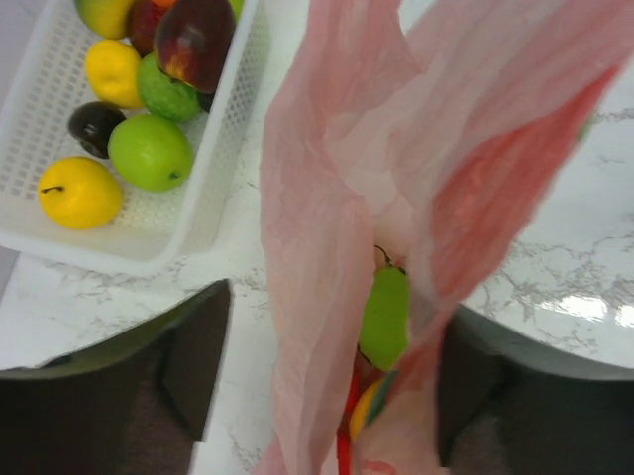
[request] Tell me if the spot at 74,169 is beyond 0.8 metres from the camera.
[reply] no
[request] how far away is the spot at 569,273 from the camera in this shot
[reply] About 0.330 metres.
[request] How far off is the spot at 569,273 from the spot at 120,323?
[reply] My estimate is 0.457 metres.
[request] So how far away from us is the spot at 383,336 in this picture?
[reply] About 0.307 metres.
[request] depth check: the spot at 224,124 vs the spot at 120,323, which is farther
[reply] Farther: the spot at 120,323
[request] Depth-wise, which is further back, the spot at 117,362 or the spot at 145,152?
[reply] The spot at 145,152 sits farther back.
